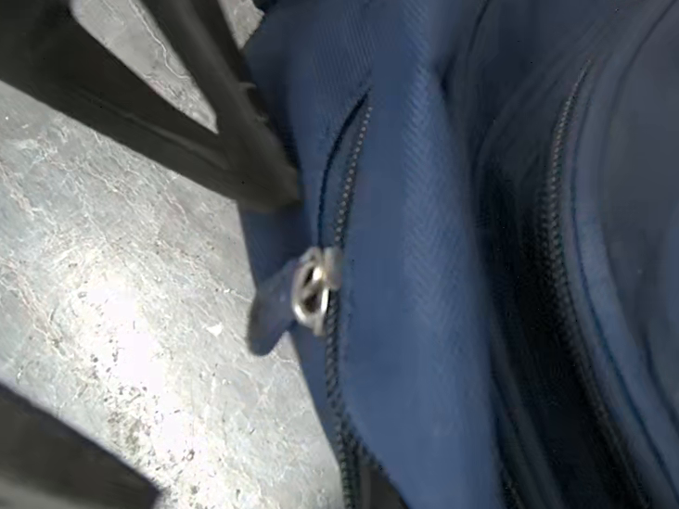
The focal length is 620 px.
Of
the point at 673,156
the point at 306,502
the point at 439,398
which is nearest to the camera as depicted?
the point at 439,398

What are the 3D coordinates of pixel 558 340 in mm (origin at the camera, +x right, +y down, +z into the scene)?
(41, 15, 112)

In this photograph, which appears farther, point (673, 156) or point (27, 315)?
point (27, 315)

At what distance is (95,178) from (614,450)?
0.939ft

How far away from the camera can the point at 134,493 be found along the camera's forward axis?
4.24 inches

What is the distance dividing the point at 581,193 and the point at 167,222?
0.811ft

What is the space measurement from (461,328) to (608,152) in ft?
0.171

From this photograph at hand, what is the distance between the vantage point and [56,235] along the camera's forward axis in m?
0.332

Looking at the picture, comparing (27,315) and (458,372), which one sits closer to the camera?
(458,372)

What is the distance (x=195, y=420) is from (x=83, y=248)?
0.093m

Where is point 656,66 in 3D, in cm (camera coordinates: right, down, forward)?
(7.1, -4.0, 12.6)

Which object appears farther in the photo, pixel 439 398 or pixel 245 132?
pixel 245 132

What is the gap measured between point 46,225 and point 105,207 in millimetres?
27

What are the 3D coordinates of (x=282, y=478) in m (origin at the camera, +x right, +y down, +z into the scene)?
(-0.021, 0.091, 0.296)

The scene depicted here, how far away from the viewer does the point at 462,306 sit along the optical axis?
90 mm

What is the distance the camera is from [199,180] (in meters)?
0.155

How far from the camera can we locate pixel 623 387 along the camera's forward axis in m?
0.103

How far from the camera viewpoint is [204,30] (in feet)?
0.425

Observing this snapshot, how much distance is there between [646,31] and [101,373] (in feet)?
0.894

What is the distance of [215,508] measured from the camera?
0.300 m

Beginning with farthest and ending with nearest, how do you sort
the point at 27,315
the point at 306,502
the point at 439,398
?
the point at 27,315
the point at 306,502
the point at 439,398

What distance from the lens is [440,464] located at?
8.4cm

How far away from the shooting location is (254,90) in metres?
0.136
